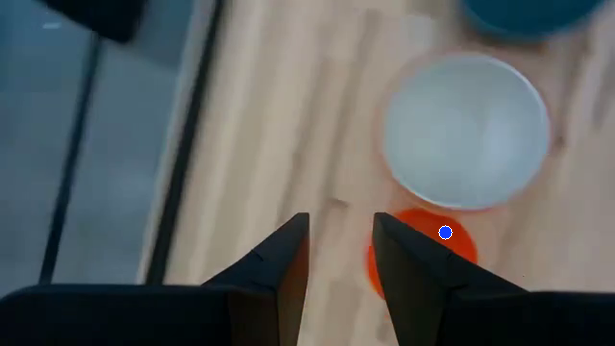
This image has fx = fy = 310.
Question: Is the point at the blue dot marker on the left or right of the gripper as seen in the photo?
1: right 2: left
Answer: 1

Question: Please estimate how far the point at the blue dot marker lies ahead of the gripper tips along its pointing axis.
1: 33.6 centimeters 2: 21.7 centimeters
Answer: 2

